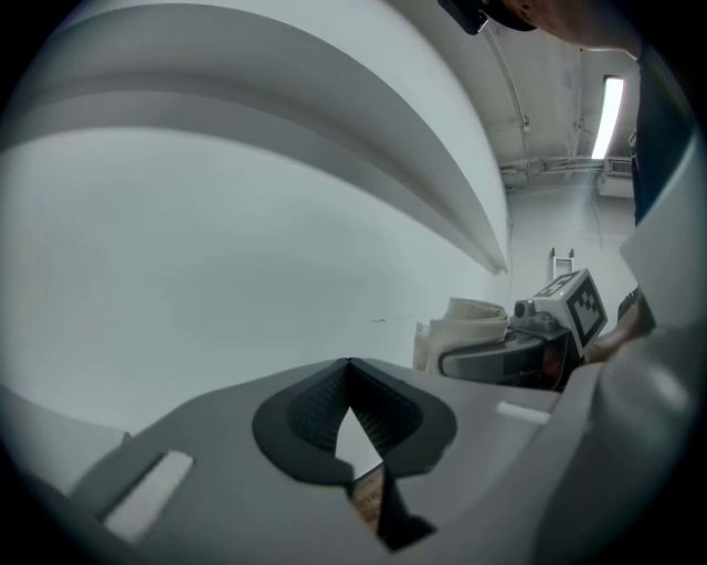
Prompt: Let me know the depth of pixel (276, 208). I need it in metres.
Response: 0.260 m.

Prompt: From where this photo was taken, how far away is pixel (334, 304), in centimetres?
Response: 36.1 cm.

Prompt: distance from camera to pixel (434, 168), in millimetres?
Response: 401 mm.

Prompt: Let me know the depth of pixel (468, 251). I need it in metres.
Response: 0.934 m.

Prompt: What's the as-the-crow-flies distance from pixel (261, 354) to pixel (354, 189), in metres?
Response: 0.393 m.

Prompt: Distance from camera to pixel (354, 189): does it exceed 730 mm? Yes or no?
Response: No.

